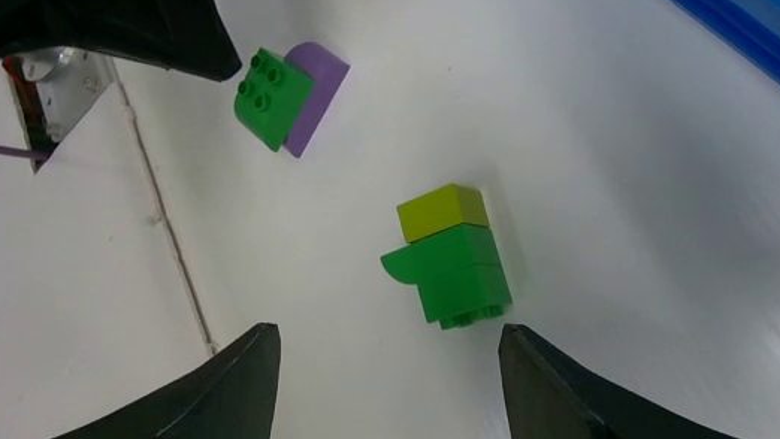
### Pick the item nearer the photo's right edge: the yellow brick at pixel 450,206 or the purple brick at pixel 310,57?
The yellow brick.

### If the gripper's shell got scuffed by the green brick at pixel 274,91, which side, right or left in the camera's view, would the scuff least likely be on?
Right.

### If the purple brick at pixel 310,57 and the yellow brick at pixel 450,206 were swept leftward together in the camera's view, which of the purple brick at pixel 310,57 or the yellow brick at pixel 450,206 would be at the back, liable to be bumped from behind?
The yellow brick.

